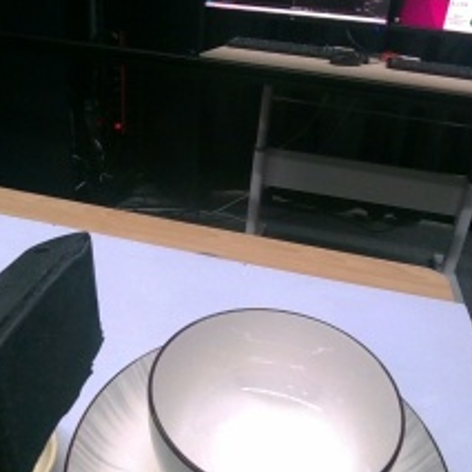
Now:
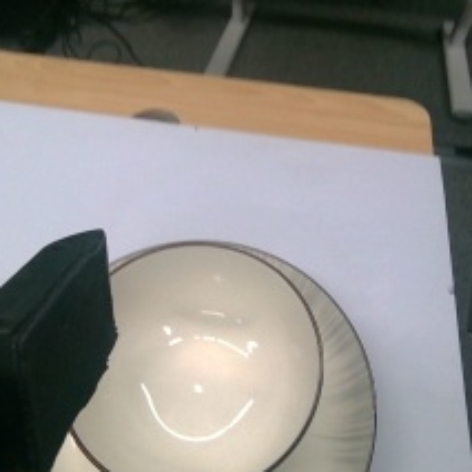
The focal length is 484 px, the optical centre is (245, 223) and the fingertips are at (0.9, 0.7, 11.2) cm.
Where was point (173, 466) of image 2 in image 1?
out of view
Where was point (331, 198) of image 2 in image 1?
[372, 324]
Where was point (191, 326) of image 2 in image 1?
[255, 394]
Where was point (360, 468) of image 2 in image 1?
out of view
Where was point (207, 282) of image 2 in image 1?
[274, 350]
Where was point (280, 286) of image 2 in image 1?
[353, 350]
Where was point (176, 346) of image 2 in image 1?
[237, 414]
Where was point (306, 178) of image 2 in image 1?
[348, 308]
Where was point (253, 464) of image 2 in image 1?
out of view
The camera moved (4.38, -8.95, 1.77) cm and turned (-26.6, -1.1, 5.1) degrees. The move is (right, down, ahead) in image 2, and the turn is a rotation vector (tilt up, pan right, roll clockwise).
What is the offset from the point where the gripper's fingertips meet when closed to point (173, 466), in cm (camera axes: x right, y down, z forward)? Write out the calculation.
In image 1: out of view, so can't triangulate
Depth by eye ≈ 23.7 cm
Right of the camera = (x - centre x) · depth / focal length = (173 - 245) · 23.7 / 484 = -3.5 cm
Down from the camera = (y - centre y) · depth / focal length = (466 - 223) · 23.7 / 484 = 11.9 cm
Offset = (right, down, depth) - fingertips = (-3.5, 11.9, 23.7) - (0.9, 0.7, 11.2) = (-4.4, 11.2, 12.5) cm
Is that point where the fingertips would close? no
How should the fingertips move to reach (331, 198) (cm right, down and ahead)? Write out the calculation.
In image 1: (372, 324)
Lens distortion: small
Without the rotation = (372, 324) rotated by (26.6, 1.1, -5.1) degrees = (383, 83)
Parallax in y = 83 - 198 = -115 px
Pixels from centre = 83 - 223 = -140 px
Depth = (focal length · move down - pixels from centre · move ahead) / parallax = (484 · (-8.95) - (-140) · 1.77) / (-115) = (-4331.8 - (-247.8)) / (-115) = -4084 / (-115) = 35.5 cm
Right of the camera = (x - centre x) · depth / focal length = (331 - 245) · 35.5 / 484 = 6.3 cm
Down from the camera = (y - centre y) · depth / focal length = (198 - 223) · 35.5 / 484 = -1.8 cm
Offset = (right, down, depth) - fingertips = (6.3, -1.8, 35.5) - (0.9, 0.7, 11.2) = (5.4, -2.5, 24.3) cm
Is that point where the fingertips would close? no
